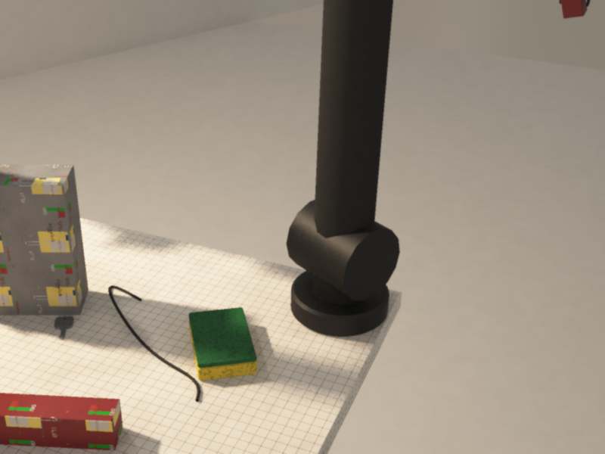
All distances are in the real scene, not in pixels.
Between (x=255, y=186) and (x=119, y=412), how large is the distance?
2594 millimetres

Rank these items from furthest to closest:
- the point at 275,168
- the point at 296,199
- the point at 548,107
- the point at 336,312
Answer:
1. the point at 548,107
2. the point at 275,168
3. the point at 296,199
4. the point at 336,312

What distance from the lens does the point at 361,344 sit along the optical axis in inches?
43.95

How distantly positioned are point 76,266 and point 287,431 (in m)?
0.380

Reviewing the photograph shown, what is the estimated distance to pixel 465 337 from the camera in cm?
263.2

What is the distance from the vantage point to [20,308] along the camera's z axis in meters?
1.146

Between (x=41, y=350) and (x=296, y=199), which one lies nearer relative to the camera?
(x=41, y=350)

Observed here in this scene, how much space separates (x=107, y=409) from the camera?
36.60 inches

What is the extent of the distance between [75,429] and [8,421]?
0.074 meters

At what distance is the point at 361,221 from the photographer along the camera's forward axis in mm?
1077

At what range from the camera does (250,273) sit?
49.67 inches

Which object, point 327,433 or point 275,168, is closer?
point 327,433

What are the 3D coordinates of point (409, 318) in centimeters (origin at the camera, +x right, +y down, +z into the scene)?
(34.9, 29.9, 271.2)

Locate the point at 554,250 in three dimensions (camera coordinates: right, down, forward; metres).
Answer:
(0.946, 0.086, 3.121)

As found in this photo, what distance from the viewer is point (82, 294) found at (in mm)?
1171

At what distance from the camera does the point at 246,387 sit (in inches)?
40.76

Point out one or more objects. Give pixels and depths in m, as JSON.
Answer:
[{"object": "key", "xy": [63, 324], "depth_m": 1.130}]

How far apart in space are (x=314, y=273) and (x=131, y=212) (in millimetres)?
2273
